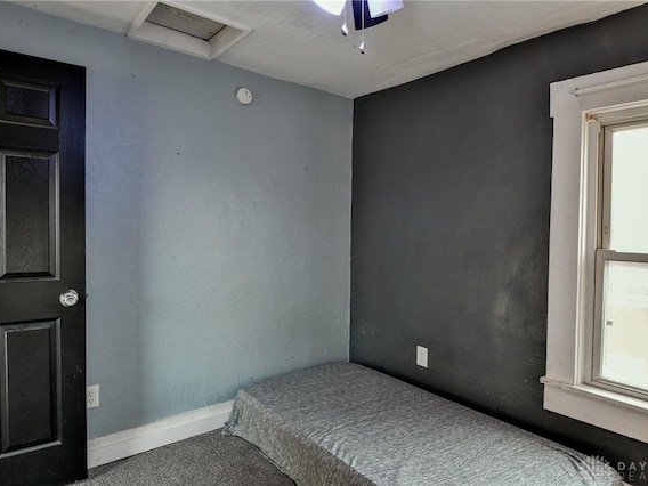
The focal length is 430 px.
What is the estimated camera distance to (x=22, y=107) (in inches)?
74.9

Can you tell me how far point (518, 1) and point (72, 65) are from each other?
1.99m

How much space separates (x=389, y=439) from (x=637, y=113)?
1787 mm

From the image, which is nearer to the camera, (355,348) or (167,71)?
(167,71)

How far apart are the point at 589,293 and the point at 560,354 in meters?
0.31

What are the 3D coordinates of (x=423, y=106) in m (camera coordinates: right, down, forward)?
(0.62, -0.84, 2.62)

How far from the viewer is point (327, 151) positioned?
302 centimetres

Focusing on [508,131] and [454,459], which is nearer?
[454,459]

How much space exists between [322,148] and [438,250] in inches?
43.0

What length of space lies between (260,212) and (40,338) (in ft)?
4.30

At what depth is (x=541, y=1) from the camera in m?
1.74

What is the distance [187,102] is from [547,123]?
190 cm

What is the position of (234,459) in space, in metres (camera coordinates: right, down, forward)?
(-0.47, 1.14, 2.26)

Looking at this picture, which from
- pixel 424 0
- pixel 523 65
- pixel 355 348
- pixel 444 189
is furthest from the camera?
pixel 355 348

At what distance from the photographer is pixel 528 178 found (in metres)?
2.10

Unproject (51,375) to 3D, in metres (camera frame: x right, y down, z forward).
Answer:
(-1.24, 0.60, 1.99)

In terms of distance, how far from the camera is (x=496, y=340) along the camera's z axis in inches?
87.8

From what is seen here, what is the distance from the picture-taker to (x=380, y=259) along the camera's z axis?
115 inches

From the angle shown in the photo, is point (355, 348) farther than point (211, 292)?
Yes

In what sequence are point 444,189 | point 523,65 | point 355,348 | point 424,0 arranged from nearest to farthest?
point 424,0 → point 523,65 → point 444,189 → point 355,348

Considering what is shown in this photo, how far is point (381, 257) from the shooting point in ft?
9.56

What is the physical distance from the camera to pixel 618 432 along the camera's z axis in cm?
176

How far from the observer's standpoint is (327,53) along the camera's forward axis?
2337mm
